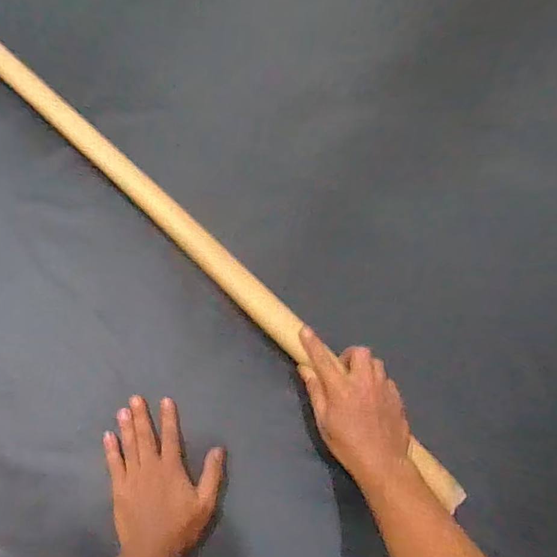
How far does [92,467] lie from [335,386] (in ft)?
1.001

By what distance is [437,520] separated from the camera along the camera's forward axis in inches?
14.16

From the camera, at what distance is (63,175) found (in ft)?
2.069

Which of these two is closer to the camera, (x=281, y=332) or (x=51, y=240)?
(x=281, y=332)

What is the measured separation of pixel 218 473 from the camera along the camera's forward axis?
0.463 meters

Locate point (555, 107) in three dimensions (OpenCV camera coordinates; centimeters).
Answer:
(46.3, -28.4, 87.1)

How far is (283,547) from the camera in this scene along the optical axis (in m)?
0.467

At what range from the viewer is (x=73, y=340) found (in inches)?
21.66

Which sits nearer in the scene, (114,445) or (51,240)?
(114,445)

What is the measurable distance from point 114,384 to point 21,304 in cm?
17.2

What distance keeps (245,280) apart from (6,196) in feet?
1.290

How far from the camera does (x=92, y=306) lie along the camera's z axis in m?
0.567

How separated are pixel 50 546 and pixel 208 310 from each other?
325 mm

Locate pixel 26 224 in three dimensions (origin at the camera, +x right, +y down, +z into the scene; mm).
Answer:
(-370, -76, 607)

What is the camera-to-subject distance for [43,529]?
43.8cm

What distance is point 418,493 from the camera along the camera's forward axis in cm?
39.5

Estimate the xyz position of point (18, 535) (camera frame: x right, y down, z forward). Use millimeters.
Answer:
(-288, 286, 428)

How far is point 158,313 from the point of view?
1.856ft

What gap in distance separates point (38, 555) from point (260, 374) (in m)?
0.317

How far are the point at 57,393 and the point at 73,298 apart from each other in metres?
0.129

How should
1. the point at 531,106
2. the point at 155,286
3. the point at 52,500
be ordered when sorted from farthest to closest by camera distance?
the point at 531,106, the point at 155,286, the point at 52,500

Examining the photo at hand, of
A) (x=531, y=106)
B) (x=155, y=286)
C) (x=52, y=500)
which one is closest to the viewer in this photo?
(x=52, y=500)

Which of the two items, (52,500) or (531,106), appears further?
(531,106)
